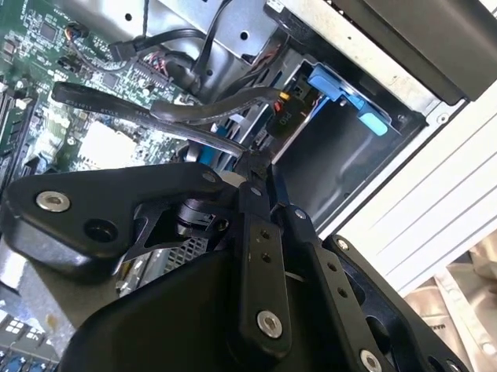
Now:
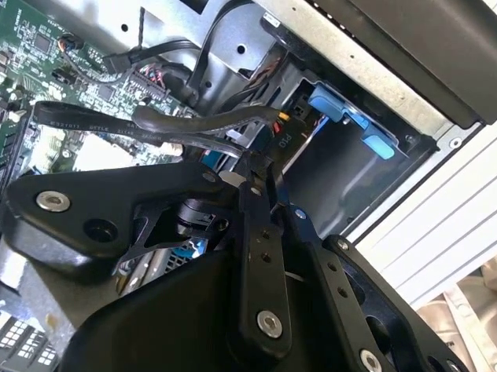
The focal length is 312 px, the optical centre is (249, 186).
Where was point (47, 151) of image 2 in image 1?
[52, 139]
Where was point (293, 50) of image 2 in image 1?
[294, 34]
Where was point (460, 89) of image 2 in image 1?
[446, 67]
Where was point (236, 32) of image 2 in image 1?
[239, 19]
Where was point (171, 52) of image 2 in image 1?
[173, 41]
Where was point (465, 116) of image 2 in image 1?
[451, 93]
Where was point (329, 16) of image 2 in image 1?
[330, 2]
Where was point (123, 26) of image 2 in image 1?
[127, 15]
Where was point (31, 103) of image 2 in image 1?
[38, 90]
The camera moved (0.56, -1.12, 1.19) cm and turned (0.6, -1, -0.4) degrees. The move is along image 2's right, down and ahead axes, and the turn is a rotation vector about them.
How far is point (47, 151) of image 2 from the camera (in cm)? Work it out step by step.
Match in image 1: (52, 139)
Lens distortion: small
With the camera's turn undone = (52, 139) rotated by (-0.6, 1, 0.4) degrees = (60, 141)
Shift in x = 60 - 47 = 13 px
Pixels from centre = 60 - 249 = -189 px
Depth = (focal length * move right - pixels from centre * move ahead) / shift = (312 * 0.56 - (-189) * 1.19) / 13 = (174.72 - (-224.91)) / 13 = 399.63 / 13 = 30.7 cm
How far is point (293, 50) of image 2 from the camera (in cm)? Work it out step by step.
Match in image 1: (294, 34)
Lens distortion: small
With the camera's turn undone = (294, 34) rotated by (-0.6, 1, 0.4) degrees = (300, 38)
Shift in y = 38 - 50 = -12 px
Pixels from centre = 38 - 186 = -148 px
Depth = (focal length * move down - pixels from centre * move ahead) / shift = (312 * (-1.12) - (-148) * 1.19) / (-12) = (-349.44 - (-176.12)) / (-12) = -173.32 / (-12) = 14.4 cm
